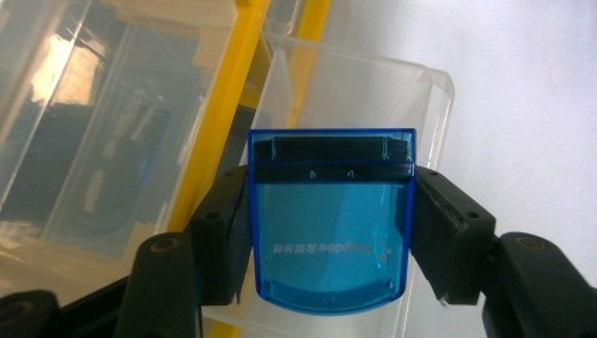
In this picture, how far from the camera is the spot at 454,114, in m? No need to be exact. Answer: 0.23 m
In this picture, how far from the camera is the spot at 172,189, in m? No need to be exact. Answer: 0.11 m
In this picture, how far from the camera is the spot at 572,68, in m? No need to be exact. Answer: 0.23 m
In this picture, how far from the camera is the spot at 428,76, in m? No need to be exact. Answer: 0.13 m
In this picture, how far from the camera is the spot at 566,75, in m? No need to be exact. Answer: 0.23 m
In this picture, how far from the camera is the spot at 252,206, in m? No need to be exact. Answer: 0.08 m
